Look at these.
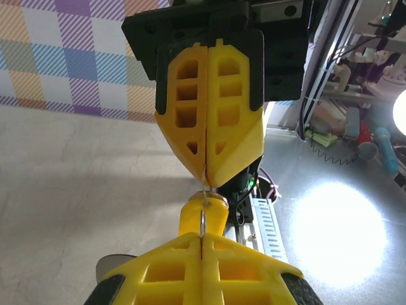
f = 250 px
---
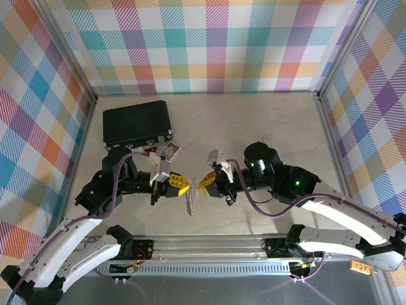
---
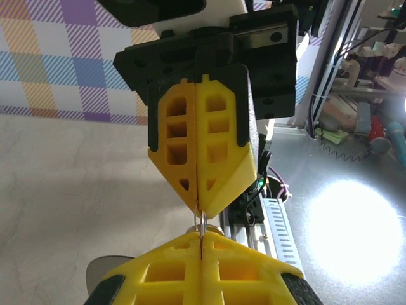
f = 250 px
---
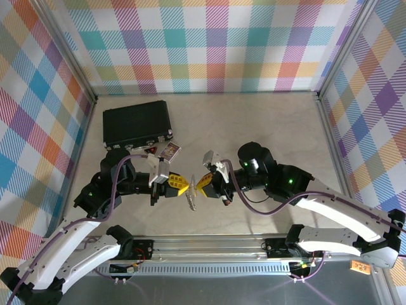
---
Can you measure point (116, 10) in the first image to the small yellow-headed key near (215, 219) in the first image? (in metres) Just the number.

0.703

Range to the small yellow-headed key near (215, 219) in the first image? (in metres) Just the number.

0.110

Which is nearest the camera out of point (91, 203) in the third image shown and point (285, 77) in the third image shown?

point (285, 77) in the third image shown

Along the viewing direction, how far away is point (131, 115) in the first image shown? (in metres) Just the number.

0.823

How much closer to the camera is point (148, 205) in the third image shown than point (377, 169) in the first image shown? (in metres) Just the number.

0.189

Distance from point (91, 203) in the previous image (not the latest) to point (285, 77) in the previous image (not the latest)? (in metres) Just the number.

0.468

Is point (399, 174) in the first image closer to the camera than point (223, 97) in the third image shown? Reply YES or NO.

NO

